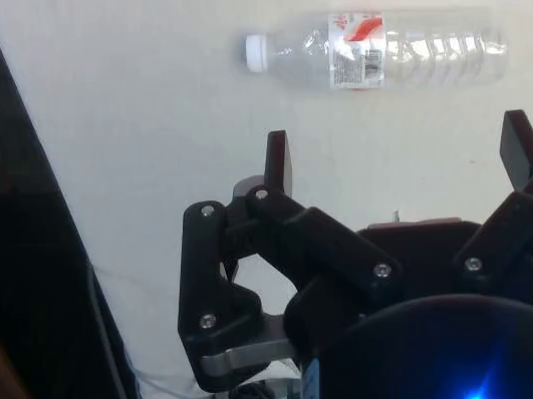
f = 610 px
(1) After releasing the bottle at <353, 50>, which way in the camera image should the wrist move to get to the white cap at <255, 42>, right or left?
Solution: left
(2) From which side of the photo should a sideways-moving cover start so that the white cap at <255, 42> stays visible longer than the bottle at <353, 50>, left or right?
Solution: right
